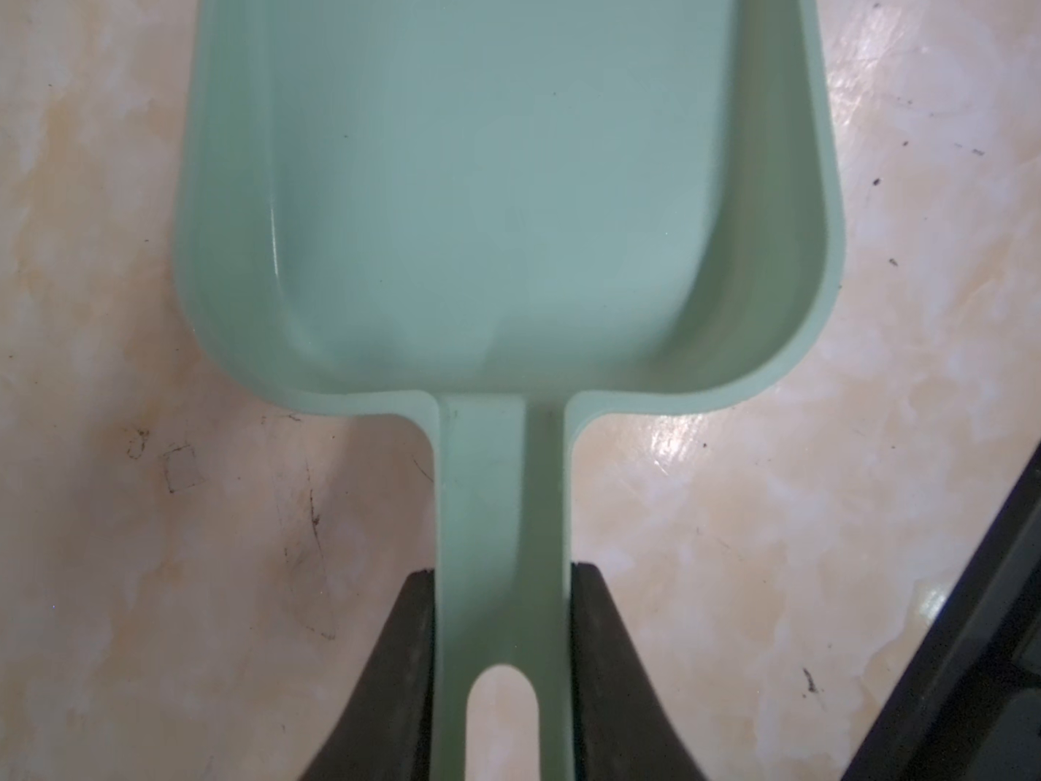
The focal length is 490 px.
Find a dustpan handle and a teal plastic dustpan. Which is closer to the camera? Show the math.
Dustpan handle: pixel (518, 545), depth ≈ 8.1 cm
Teal plastic dustpan: pixel (509, 220), depth ≈ 13.7 cm
Depths: 8.1 < 13.7
Closer: dustpan handle
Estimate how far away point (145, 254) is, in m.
0.15
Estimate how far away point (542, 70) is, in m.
0.14
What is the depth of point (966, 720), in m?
0.15
